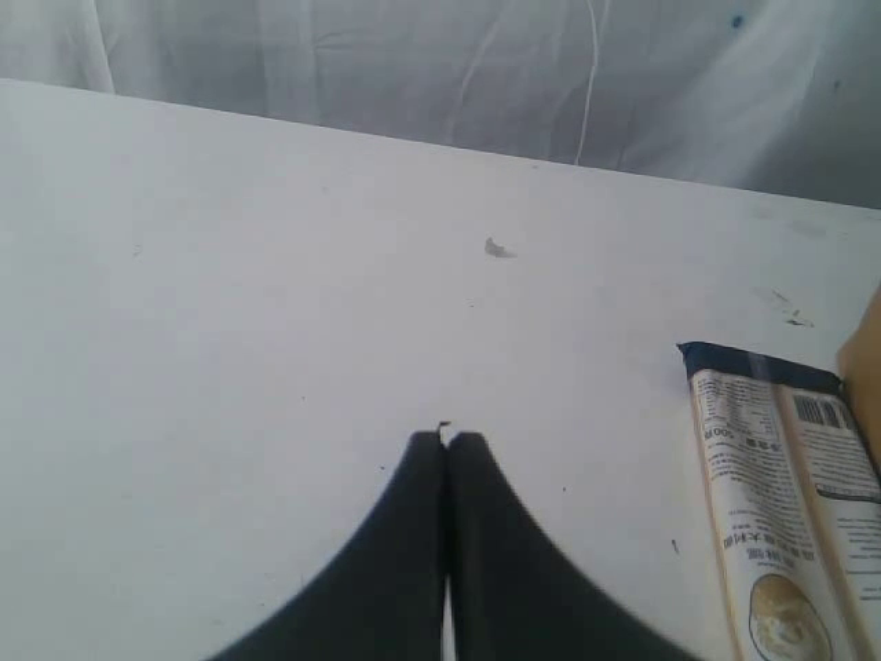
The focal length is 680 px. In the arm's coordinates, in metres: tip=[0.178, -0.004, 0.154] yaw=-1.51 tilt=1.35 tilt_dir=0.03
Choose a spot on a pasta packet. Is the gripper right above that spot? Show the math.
Pasta packet: pixel (777, 508)
Spot straight below the gripper: below the image
Gap right in the image ≈ 0.173 m
Gap up in the image ≈ 0.125 m
Image right, in the arm's axes = (cos(yaw), sin(yaw)) = (cos(-1.51), sin(-1.51)) = (0.061, -0.998)
Image up, in the arm's axes = (-sin(yaw), cos(yaw)) = (0.998, 0.061)
Move = gap right × image right + gap up × image up = 0.173 × (0.061, -0.998) + 0.125 × (0.998, 0.061) = (0.135, -0.165) m
Goal = tip + move = (0.178, -0.004) + (0.135, -0.165) = (0.313, -0.169) m
Length of the move = √(0.135² + (-0.165)²) = 0.213 m
Lined up (within 0.02 m)? 0.213 ≥ 0.02, so no
